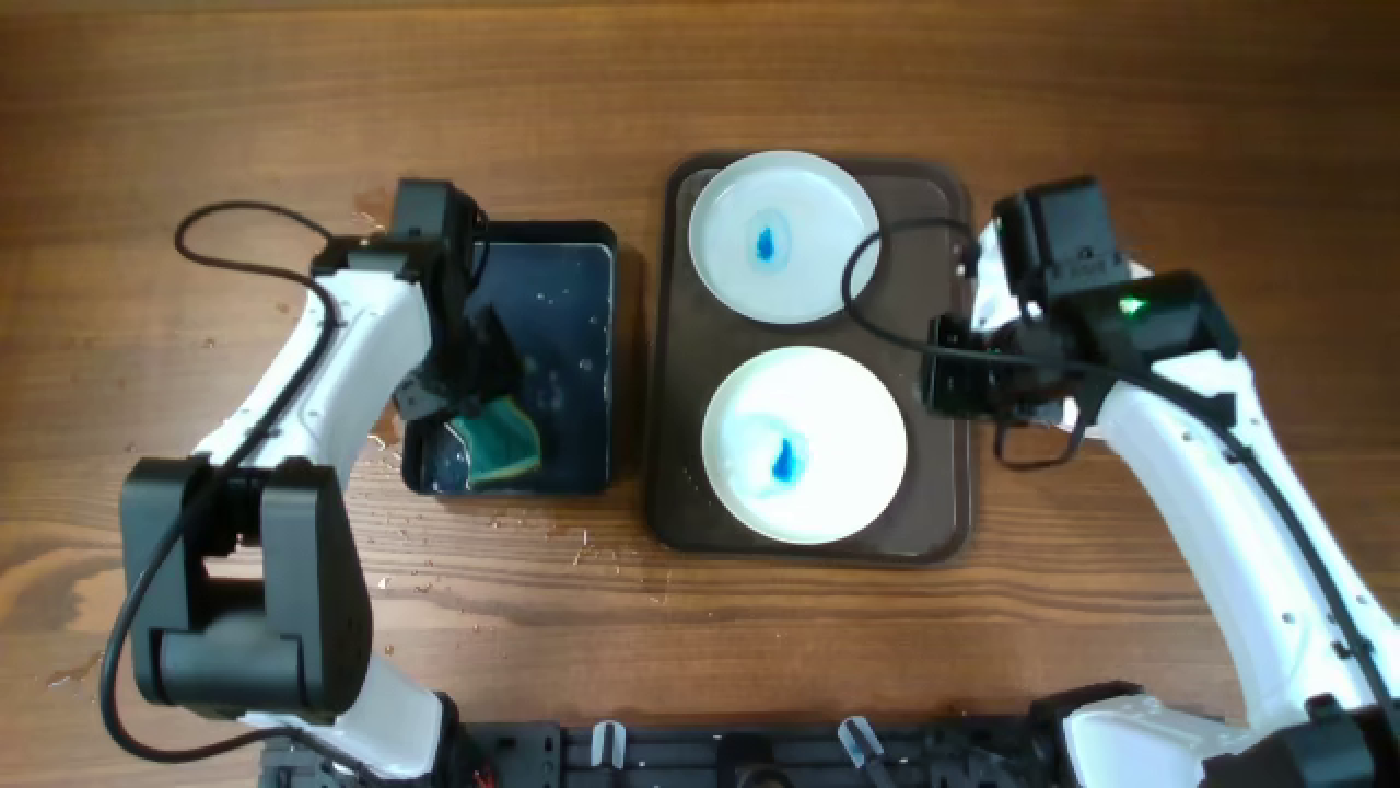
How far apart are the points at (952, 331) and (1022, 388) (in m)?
0.07
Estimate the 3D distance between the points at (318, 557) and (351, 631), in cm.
5.7
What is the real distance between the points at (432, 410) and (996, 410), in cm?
42.5
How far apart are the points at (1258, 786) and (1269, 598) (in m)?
0.08
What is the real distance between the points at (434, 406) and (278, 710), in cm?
34.6
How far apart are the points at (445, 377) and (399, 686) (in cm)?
22.8
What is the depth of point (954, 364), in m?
0.69
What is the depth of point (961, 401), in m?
0.68
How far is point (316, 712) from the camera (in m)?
0.47
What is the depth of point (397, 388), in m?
0.79
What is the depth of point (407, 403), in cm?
78.4
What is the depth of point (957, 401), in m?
0.68
